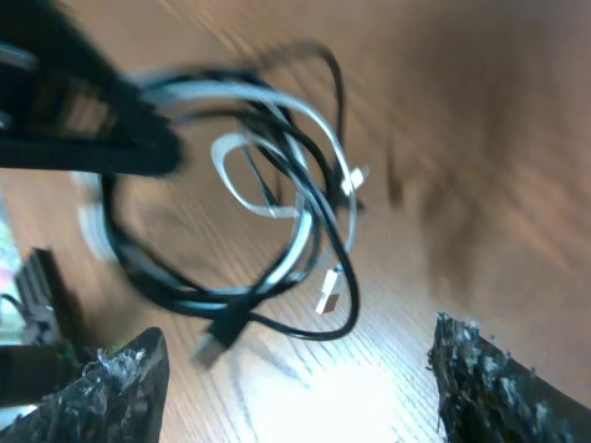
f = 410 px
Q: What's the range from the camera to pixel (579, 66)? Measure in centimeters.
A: Approximately 27.9 cm
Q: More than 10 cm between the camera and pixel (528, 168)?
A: Yes
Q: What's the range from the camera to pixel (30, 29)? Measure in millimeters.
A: Approximately 124 mm
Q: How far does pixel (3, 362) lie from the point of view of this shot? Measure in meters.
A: Approximately 0.390 m
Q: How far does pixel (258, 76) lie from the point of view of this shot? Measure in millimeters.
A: Approximately 446 mm
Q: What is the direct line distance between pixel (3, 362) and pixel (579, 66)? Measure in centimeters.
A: Approximately 55.4 cm
